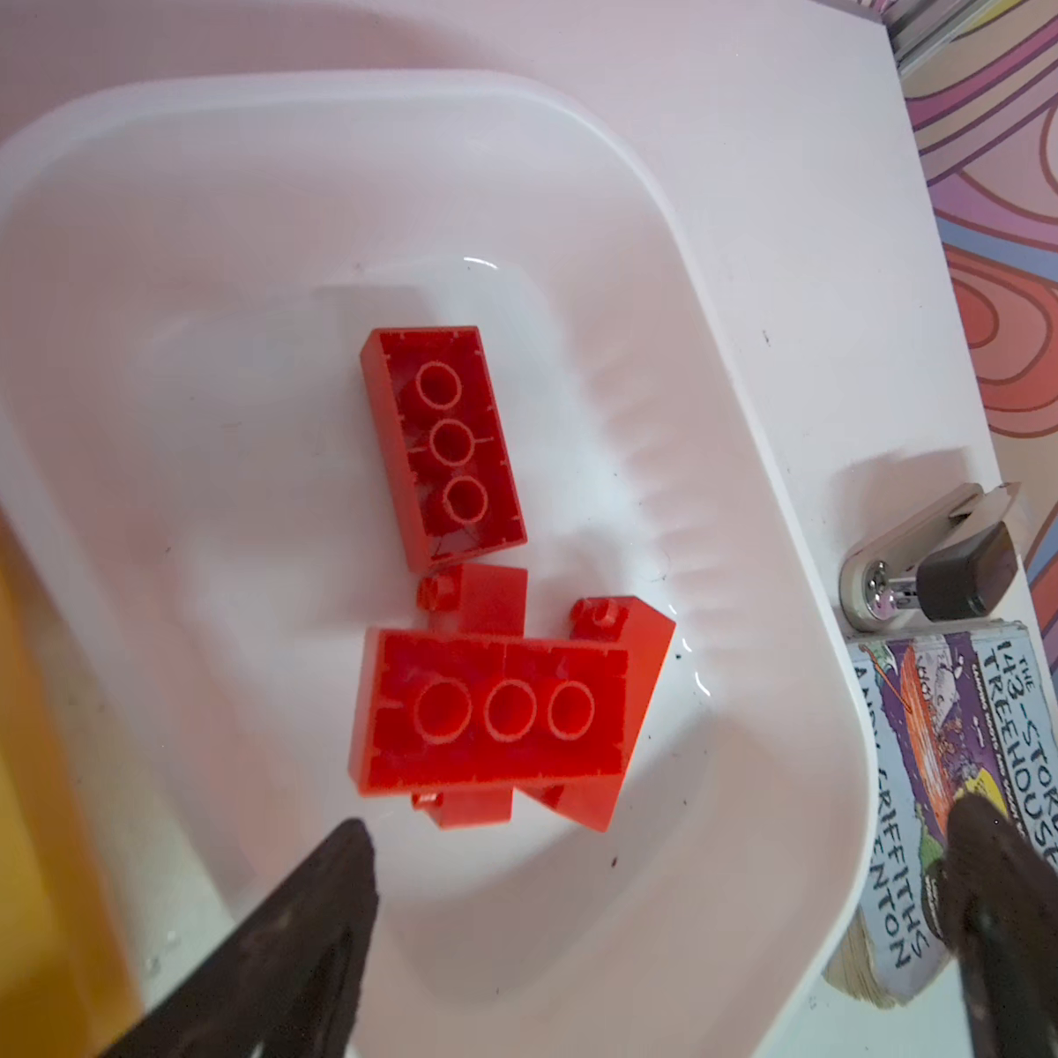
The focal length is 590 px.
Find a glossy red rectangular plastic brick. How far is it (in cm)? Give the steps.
Position in the image: (425, 368)
Opposite edges: (383, 456), (500, 428)
Size in the image = √((500 − 383)² + (456 − 428)²) = 120 px
Actual size ≈ 3.4 cm
Distance from the camera = focal length × actual size / size in the image = 590 × 3.4 / 120 = 16.7 cm
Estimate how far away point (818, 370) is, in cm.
31.0
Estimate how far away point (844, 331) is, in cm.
32.7
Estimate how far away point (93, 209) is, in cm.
10.9
